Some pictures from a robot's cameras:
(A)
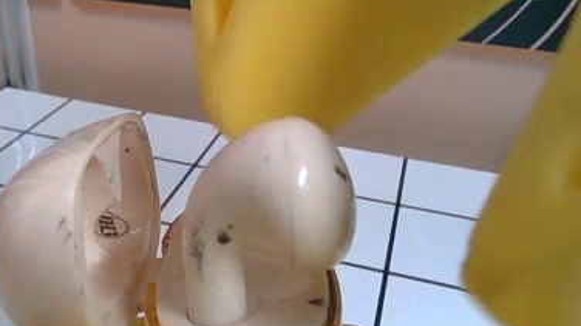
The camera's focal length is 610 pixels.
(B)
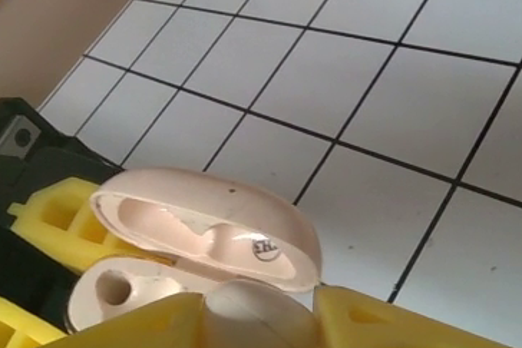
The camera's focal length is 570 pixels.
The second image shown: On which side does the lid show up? left
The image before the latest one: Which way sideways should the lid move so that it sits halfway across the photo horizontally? right
